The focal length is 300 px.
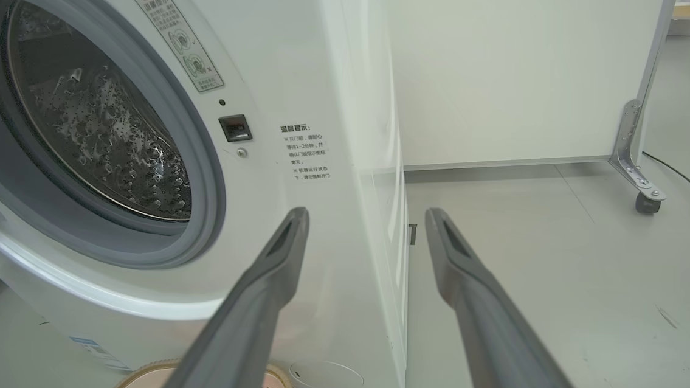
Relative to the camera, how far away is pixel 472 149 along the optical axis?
0.83 m

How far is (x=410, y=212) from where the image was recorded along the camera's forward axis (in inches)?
33.30

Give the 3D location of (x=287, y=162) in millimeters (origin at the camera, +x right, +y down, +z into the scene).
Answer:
(-44, -24, 226)

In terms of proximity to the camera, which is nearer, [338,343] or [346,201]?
[346,201]

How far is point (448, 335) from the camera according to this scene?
52.5cm

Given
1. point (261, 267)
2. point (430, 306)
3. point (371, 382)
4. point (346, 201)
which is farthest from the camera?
point (430, 306)

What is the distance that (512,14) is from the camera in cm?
65.0

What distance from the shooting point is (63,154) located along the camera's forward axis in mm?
417

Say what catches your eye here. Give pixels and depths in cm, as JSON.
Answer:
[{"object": "metal caster leg", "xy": [636, 172], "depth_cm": 70.8}, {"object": "white partition panel", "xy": [513, 62], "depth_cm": 70.0}]

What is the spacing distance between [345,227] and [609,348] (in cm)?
52.5

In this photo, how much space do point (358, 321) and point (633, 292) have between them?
1.841 ft

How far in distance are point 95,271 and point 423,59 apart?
29.94 inches

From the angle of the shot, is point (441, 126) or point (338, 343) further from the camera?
point (441, 126)

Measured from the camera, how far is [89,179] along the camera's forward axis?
43.2cm

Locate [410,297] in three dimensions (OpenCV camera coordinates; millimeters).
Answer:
(134, 216, 609)

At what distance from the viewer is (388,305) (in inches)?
12.87

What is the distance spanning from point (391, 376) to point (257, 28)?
43.0 centimetres

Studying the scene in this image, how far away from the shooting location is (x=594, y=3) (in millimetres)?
607
